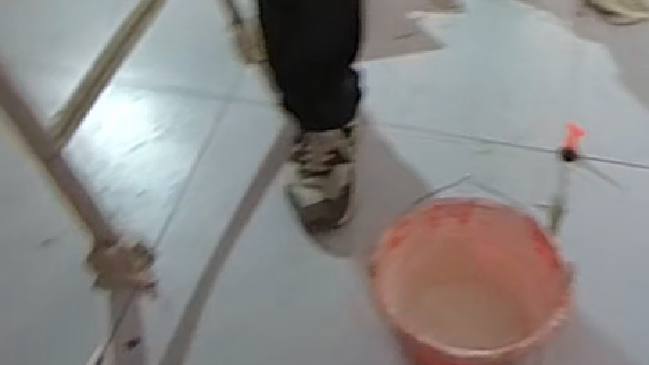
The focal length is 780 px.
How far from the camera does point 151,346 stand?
1.134 meters

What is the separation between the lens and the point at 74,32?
1.666 meters

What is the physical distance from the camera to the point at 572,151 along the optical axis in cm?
130.5

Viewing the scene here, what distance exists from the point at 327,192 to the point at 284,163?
0.120 meters

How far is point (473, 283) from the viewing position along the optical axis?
3.594 feet

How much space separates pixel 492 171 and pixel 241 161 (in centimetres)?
43.0

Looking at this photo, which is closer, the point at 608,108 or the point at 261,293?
the point at 261,293

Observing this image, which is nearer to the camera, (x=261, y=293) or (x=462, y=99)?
(x=261, y=293)

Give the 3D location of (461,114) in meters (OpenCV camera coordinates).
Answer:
(0.245, -0.122, 1.400)

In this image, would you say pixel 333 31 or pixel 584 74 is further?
pixel 584 74

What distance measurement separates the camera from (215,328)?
3.759ft

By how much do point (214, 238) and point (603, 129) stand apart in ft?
2.236

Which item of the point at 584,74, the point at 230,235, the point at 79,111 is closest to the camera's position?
the point at 79,111

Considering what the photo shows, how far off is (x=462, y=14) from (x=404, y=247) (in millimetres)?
652

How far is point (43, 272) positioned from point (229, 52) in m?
0.551

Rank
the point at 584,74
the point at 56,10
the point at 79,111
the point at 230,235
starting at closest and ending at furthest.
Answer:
the point at 79,111 < the point at 230,235 < the point at 584,74 < the point at 56,10

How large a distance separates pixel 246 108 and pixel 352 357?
0.535 meters

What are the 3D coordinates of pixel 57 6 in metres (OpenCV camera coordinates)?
(-0.564, -0.372, 1.656)

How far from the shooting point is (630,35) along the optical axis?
1.483m

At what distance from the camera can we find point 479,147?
1.348m

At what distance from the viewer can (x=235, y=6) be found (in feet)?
4.884

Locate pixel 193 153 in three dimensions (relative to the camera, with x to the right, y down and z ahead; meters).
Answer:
(-0.229, -0.051, 1.367)

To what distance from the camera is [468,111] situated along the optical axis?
1.404 metres
